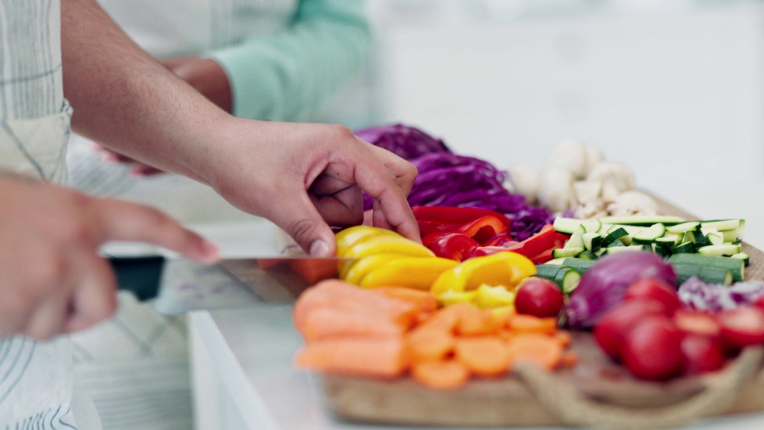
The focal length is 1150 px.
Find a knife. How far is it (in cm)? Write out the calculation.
Location: (239, 271)
Edge pixels: (117, 278), (353, 259)
Span in pixels = √((353 − 117)² + (278 − 259)²) = 237 px
Real span ≈ 19.0 cm
Distance from the camera = focal length × real span / span in pixels = 1150 × 19.0 / 237 = 92.2 cm
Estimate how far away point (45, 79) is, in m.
0.92
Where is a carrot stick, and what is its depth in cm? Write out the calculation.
Location: (348, 301)
Edge pixels: (297, 299), (415, 307)
Span in pixels = √((415 − 297)² + (307 − 299)²) = 118 px
Real span ≈ 8.7 cm
Distance from the camera = focal length × real span / span in pixels = 1150 × 8.7 / 118 = 84.8 cm
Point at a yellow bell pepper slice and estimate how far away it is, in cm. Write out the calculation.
Location: (485, 272)
Edge pixels: (433, 283), (532, 263)
Span in pixels = √((532 − 433)² + (283 − 263)²) = 101 px
Real span ≈ 8.3 cm
Distance from the camera = focal length × real span / span in pixels = 1150 × 8.3 / 101 = 94.5 cm
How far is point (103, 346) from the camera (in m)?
1.36
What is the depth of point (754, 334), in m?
0.79
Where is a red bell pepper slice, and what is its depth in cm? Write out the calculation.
Location: (455, 215)
Edge pixels: (411, 210), (511, 221)
Span in pixels = √((511 − 411)² + (221 − 210)²) = 101 px
Real span ≈ 9.9 cm
Distance from the camera = focal length × real span / span in pixels = 1150 × 9.9 / 101 = 112.7 cm
